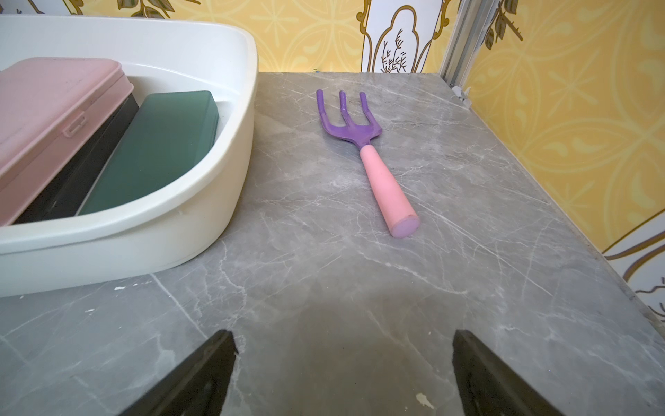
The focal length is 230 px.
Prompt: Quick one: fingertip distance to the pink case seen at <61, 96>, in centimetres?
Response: 29.0

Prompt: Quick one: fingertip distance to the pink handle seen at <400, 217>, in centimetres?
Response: 11.7

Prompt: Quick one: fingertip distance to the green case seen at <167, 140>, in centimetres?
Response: 22.8

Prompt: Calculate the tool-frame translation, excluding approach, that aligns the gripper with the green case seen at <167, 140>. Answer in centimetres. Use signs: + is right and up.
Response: (-16.0, 4.4)

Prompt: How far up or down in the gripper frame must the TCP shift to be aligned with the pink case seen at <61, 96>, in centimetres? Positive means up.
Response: 7.9

